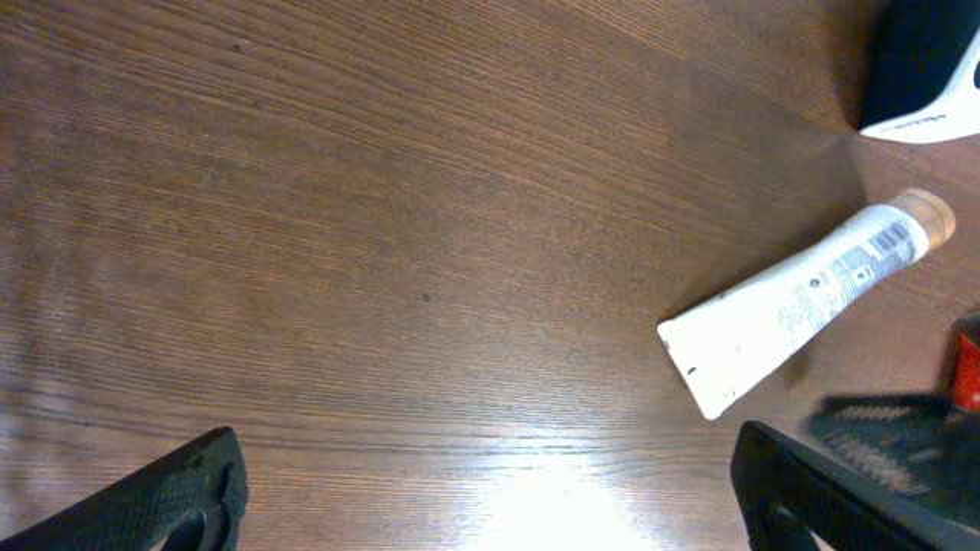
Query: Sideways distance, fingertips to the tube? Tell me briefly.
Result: Looks like 171 mm right.
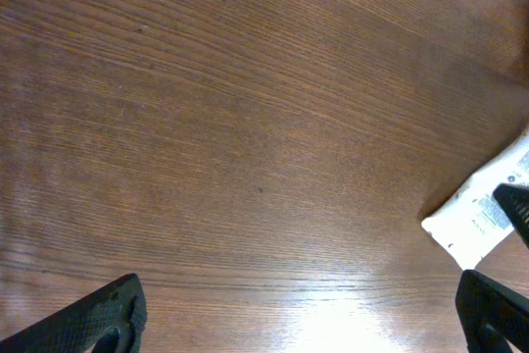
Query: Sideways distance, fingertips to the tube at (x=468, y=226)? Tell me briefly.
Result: Looks like 178 mm right.
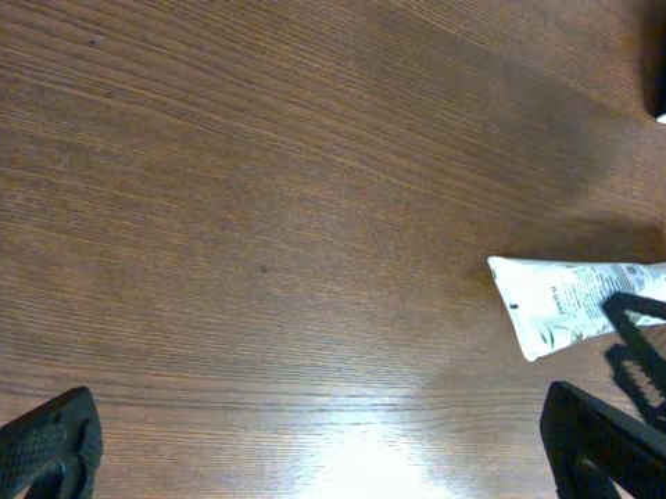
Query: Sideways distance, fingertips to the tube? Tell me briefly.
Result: Looks like 171 mm right.
